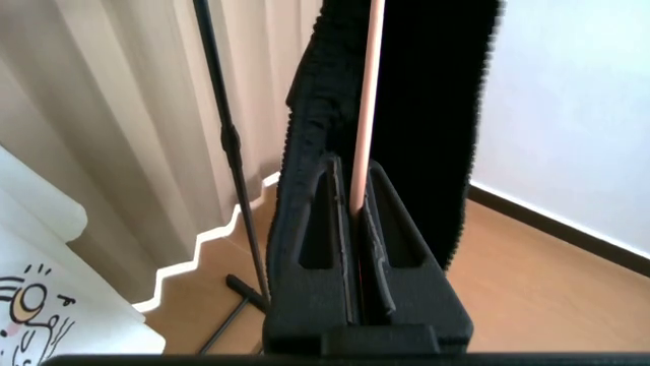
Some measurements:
The camera is separated from the surface at (57, 281) by 48 cm.
From the viewpoint of this photo, the surface at (493, 319) is 120 cm away.
In camera coordinates, the surface at (492, 244) has a depth of 144 cm.
Out of the surface at (119, 172) and the surface at (530, 296), the one further from the camera is the surface at (530, 296).
The estimated depth of the surface at (631, 184) from the camera is 119 cm.
The surface at (499, 297) appears at a camera distance of 127 cm.
